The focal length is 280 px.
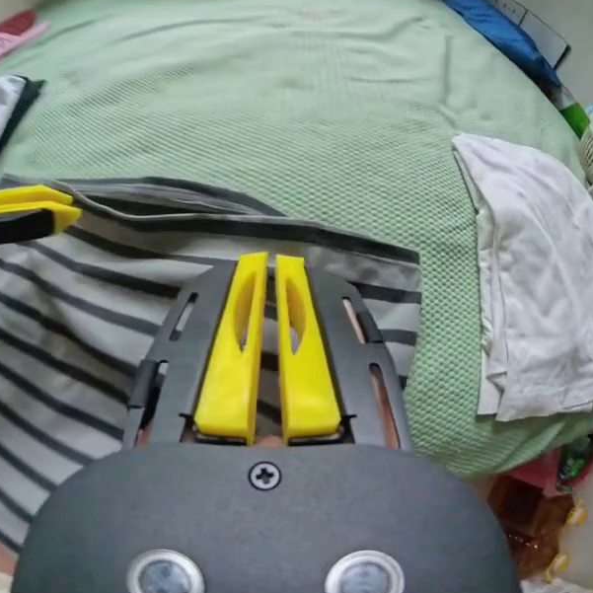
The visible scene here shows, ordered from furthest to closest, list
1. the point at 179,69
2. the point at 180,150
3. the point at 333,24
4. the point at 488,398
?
the point at 333,24 > the point at 179,69 > the point at 180,150 > the point at 488,398

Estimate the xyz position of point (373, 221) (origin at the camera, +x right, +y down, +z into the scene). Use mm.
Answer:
(75, -71, 256)

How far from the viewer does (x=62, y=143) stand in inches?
10.08

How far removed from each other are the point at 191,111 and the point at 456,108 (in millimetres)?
413

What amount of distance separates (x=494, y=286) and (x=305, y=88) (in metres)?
0.339

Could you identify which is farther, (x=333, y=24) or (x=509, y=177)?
(x=333, y=24)

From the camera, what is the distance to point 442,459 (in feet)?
0.764

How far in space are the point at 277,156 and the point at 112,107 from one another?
276 millimetres

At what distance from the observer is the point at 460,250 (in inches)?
10.46

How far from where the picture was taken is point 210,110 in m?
0.285

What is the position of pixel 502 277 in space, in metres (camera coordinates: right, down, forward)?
(0.217, -0.014, 0.245)

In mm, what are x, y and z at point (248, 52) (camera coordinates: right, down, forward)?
(-72, -389, 330)

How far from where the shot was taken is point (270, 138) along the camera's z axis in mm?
273

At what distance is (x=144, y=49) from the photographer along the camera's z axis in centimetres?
32.4

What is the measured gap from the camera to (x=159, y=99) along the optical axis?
0.289 m

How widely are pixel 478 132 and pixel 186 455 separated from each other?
507 millimetres

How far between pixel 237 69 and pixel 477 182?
365 millimetres

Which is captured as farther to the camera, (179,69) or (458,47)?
(458,47)

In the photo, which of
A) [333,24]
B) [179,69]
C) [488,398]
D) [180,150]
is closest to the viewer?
[488,398]

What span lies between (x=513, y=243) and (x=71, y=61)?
2.687 feet

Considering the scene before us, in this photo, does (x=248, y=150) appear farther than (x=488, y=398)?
Yes

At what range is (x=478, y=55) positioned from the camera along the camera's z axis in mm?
447

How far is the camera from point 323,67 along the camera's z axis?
1.075 ft
